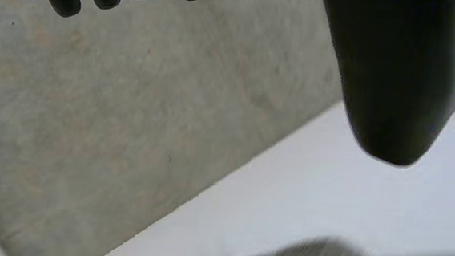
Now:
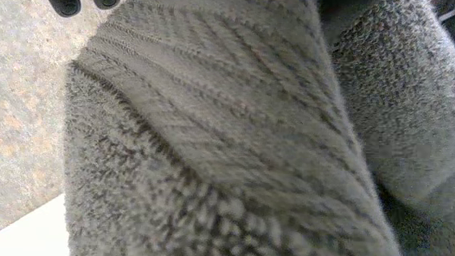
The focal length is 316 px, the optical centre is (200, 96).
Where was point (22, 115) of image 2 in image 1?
[128, 130]
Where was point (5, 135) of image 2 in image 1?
[113, 152]
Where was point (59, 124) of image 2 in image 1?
[164, 139]
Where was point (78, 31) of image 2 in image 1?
[178, 40]
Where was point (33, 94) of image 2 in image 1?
[137, 108]
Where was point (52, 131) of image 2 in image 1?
[157, 146]
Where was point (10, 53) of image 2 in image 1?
[115, 67]
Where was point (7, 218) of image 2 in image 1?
[118, 237]
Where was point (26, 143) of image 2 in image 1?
[133, 159]
